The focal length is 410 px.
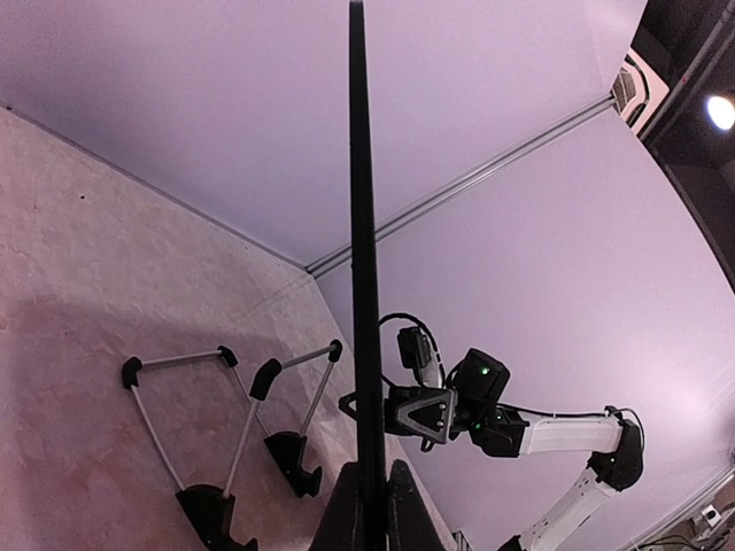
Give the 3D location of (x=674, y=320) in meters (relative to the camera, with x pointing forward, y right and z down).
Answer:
(0.792, 0.748, 0.109)

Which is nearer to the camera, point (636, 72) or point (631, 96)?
point (636, 72)

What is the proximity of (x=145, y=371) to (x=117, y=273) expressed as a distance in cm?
8.9

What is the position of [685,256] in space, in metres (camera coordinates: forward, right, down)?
(0.809, 0.800, -0.050)

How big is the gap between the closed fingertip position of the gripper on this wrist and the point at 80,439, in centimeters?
19.5

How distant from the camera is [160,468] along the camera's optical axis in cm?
22.8

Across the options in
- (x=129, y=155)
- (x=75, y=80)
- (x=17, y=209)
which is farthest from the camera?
(x=129, y=155)

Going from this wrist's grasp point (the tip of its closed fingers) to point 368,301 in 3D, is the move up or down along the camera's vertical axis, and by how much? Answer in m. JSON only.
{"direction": "up", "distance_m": 0.045}

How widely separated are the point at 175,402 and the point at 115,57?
30.9 cm

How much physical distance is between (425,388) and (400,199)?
1.687ft

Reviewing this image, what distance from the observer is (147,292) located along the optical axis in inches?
12.76

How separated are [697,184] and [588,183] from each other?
8.211 ft

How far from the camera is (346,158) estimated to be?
2.119ft

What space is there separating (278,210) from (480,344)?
534mm

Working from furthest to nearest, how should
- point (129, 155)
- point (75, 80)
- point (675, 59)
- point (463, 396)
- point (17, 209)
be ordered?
point (675, 59) → point (463, 396) → point (129, 155) → point (75, 80) → point (17, 209)

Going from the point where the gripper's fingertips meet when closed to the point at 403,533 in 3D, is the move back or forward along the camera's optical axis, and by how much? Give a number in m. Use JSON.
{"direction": "back", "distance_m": 0.031}

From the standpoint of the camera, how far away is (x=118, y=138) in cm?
36.6

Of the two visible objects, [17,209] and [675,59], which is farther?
[675,59]

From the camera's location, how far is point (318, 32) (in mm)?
385

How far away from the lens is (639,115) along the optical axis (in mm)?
2118

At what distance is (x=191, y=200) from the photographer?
1.759 ft

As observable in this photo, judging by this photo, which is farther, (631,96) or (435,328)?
(631,96)

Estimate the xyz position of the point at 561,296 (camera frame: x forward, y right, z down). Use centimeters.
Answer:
(87.3, 44.7, 4.8)

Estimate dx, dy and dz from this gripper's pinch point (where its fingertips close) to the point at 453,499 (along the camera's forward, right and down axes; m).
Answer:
(0.743, 0.196, 0.472)

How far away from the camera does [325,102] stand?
1.636 ft

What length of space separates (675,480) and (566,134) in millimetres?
938

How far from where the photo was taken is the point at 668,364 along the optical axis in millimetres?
778
